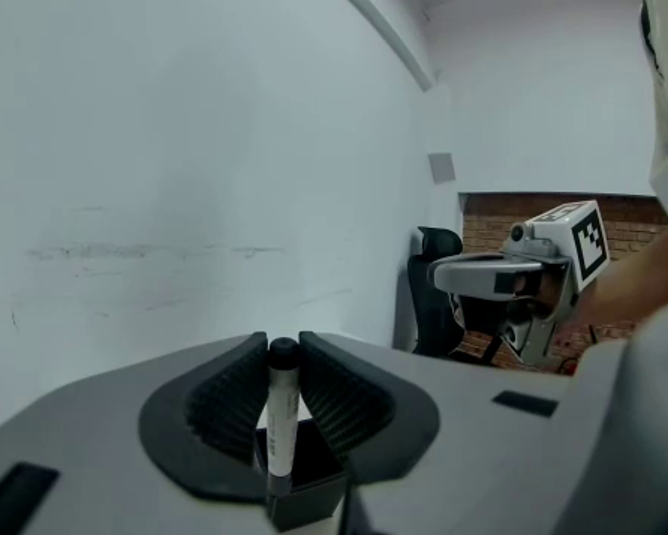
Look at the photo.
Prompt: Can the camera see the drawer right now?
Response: no

